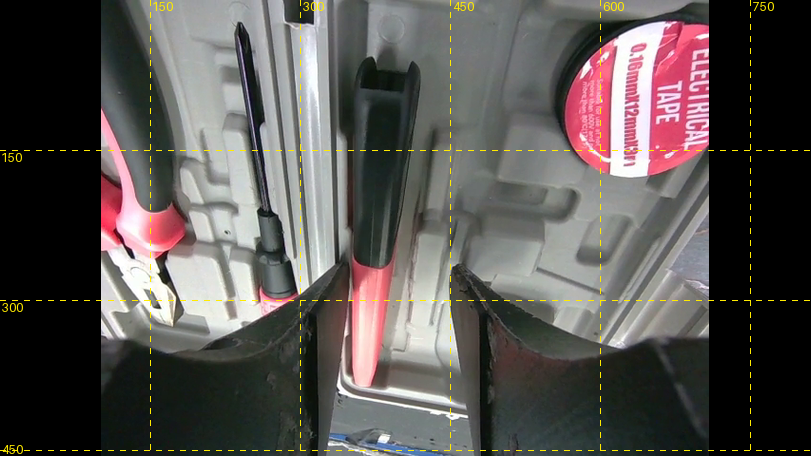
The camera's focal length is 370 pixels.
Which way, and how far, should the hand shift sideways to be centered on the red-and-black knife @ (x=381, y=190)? left 0.5 cm
